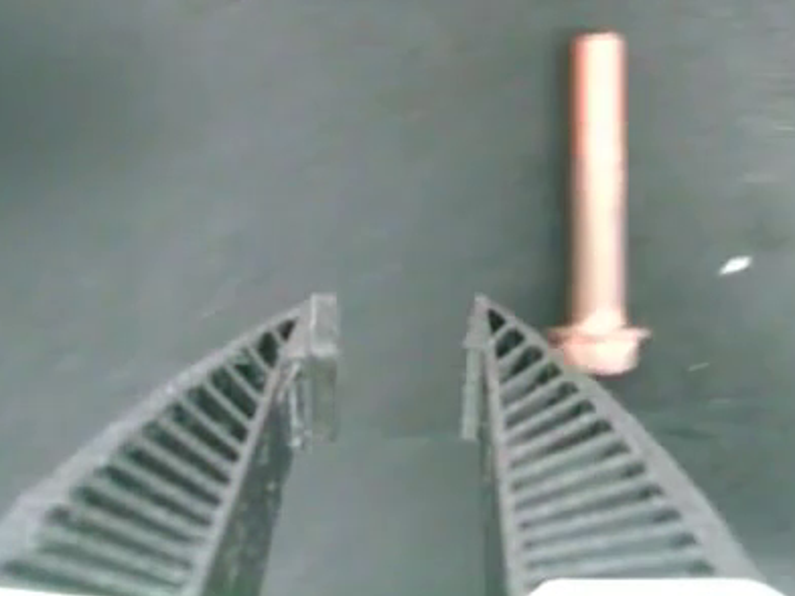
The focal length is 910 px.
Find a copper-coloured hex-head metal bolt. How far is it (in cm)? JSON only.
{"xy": [601, 345], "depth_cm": 19.1}
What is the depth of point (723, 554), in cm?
8.6
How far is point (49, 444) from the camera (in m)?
0.199
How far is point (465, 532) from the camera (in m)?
0.201
